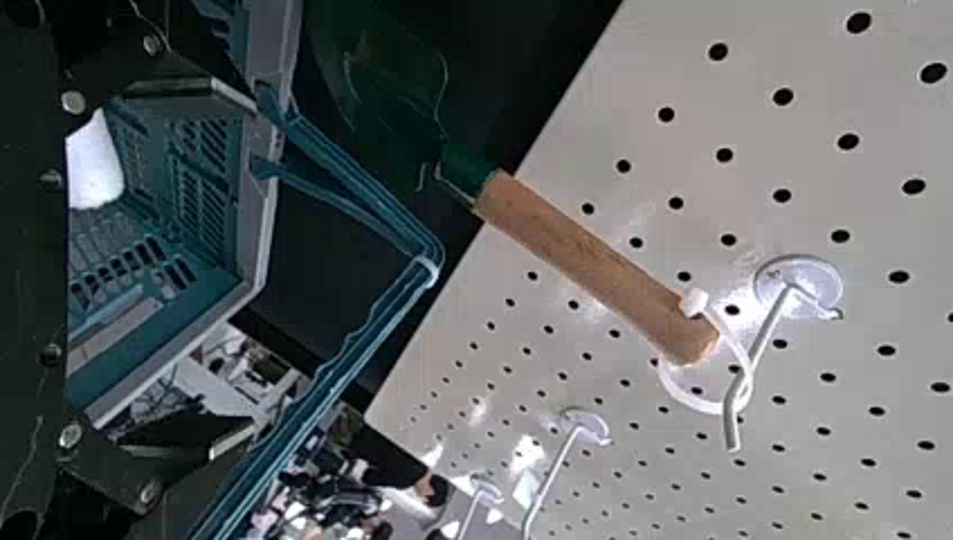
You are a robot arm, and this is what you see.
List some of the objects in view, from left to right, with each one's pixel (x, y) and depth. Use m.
- white metal hook: [486, 489], 0.469 m
- wooden handle tool: [504, 203], 0.164 m
- white metal hook: [583, 424], 0.338 m
- white pegboard: [704, 142], 0.198 m

